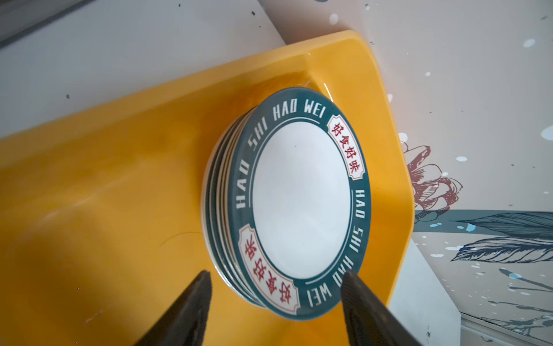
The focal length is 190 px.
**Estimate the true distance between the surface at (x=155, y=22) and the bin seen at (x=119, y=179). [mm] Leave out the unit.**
116

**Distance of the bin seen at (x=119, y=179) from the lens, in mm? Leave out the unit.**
127

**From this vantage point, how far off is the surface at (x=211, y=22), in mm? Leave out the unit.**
181

